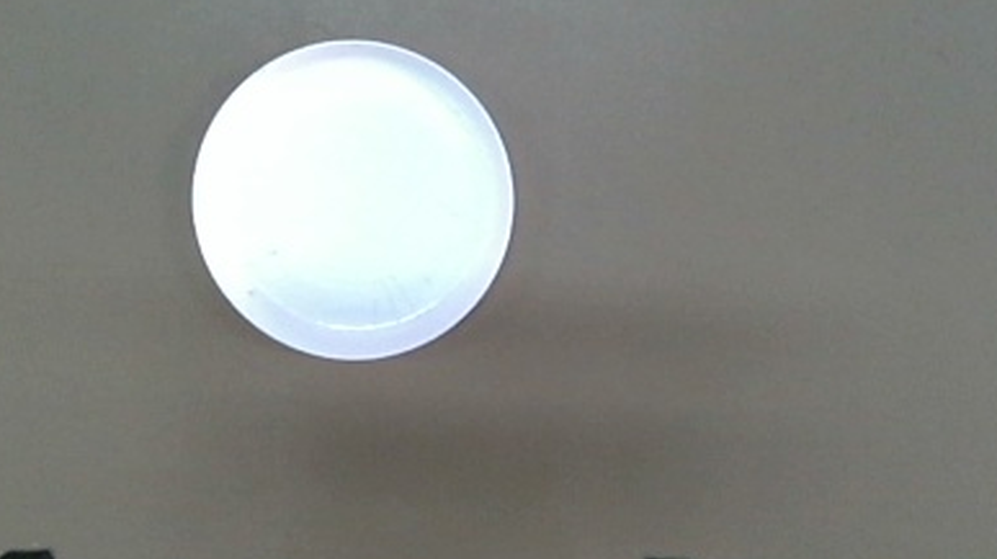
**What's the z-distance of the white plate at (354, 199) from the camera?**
Approximately 58.6 centimeters.

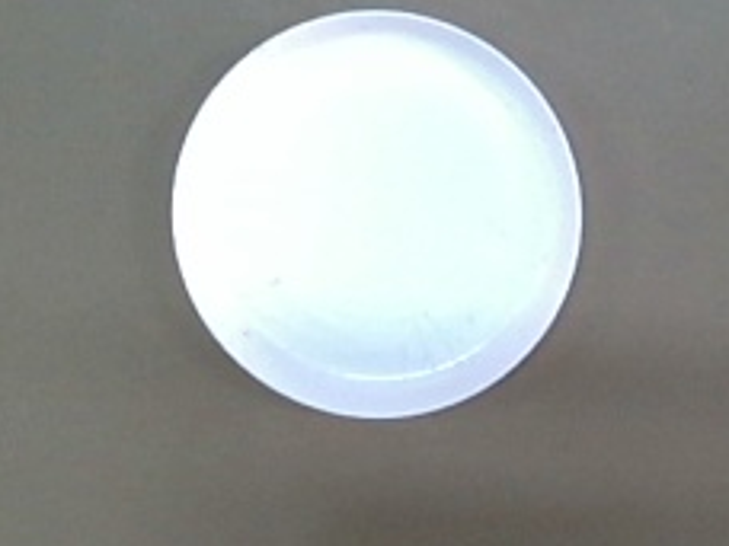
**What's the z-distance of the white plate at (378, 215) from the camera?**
Approximately 57.0 centimeters.

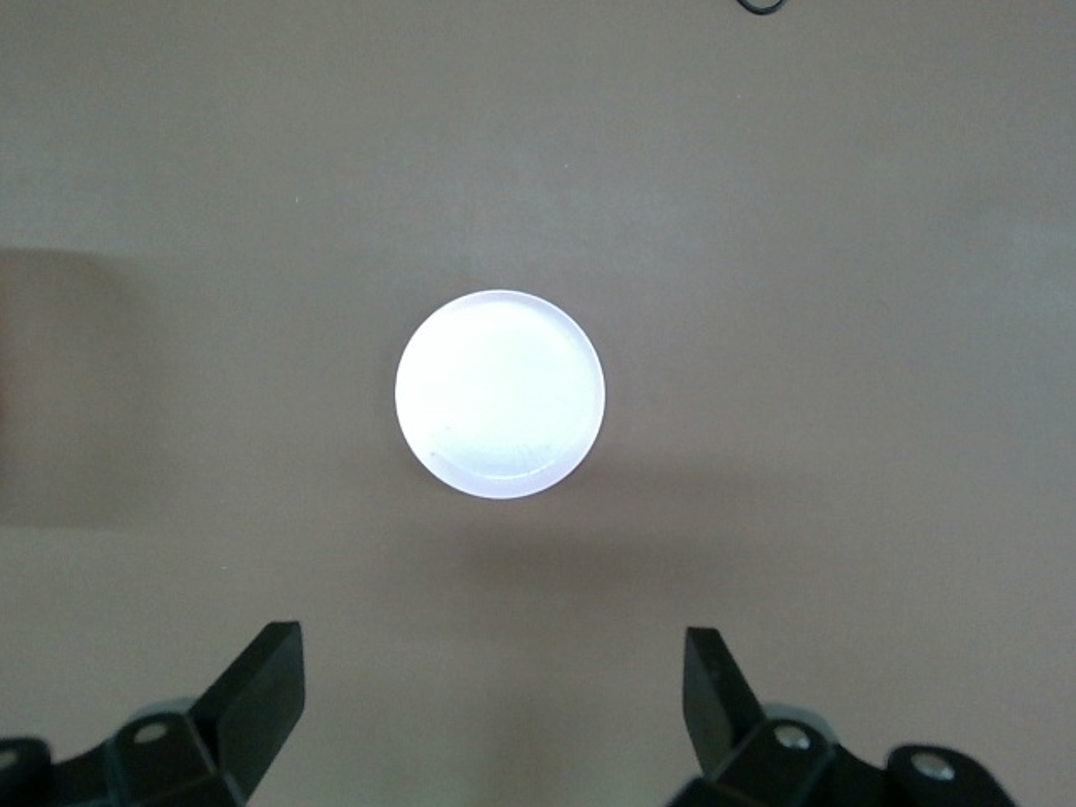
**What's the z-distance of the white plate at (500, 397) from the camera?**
Approximately 58.6 centimeters.

